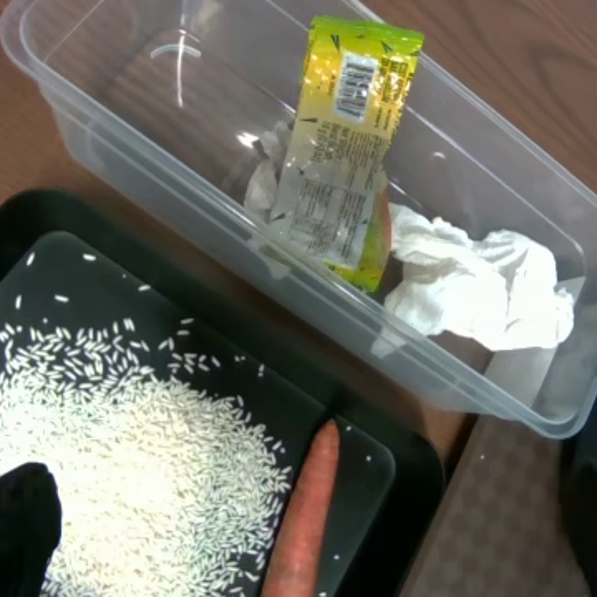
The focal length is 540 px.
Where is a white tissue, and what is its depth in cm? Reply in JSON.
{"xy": [475, 291], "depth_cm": 30.4}
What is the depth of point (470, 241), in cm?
33.2
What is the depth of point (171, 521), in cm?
28.1
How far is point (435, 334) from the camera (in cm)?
35.0
